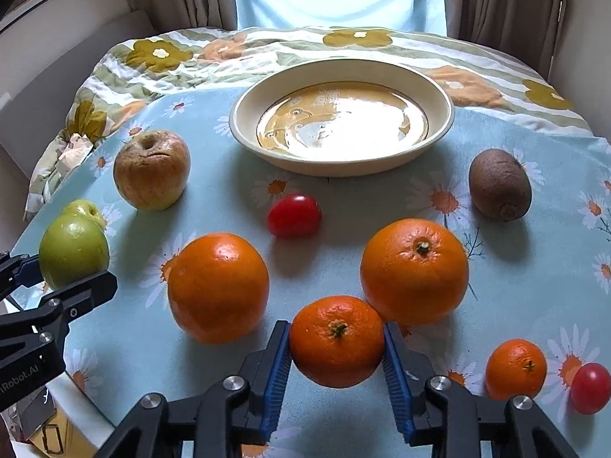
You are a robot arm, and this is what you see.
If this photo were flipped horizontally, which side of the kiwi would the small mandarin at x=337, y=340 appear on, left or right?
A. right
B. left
A.
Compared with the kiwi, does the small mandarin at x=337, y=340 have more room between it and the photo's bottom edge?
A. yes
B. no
B.
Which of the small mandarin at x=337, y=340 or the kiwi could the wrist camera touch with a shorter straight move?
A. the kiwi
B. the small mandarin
B.
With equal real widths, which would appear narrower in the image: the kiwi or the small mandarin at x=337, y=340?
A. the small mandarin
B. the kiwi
B.
